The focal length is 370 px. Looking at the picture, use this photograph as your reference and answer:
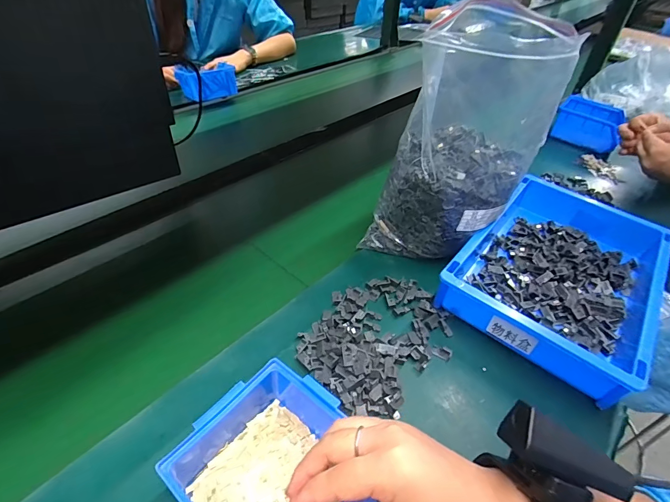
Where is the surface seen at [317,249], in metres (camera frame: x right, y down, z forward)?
(-0.026, -0.002, 0.562)

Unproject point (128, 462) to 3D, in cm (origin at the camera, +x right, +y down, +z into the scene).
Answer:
(-17.9, 18.4, 32.9)

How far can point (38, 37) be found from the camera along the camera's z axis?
0.42 m

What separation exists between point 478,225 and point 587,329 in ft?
0.56

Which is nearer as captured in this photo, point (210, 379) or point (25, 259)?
point (210, 379)

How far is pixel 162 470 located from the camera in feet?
0.89

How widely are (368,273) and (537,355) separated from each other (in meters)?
0.22

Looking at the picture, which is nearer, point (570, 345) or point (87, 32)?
point (570, 345)

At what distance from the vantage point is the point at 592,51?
1.01 m

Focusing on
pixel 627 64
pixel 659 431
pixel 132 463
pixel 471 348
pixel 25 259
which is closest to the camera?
pixel 132 463

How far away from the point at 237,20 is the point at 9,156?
1.06 m

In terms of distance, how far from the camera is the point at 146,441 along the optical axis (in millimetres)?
342

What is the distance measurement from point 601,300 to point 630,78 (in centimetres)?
69.8

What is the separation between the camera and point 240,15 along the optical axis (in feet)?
4.13

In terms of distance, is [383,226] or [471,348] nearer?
[471,348]

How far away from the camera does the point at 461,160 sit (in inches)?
18.76

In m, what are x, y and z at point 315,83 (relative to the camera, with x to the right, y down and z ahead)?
(-0.059, -0.508, 1.127)

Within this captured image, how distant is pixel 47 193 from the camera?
1.605 feet

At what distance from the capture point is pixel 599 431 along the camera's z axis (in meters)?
0.39

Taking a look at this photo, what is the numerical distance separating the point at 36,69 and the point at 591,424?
28.72 inches

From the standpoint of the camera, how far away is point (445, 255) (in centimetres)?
52.0

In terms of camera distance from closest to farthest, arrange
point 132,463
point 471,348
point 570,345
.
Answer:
point 132,463 < point 570,345 < point 471,348

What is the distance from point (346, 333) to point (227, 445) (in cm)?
15.9
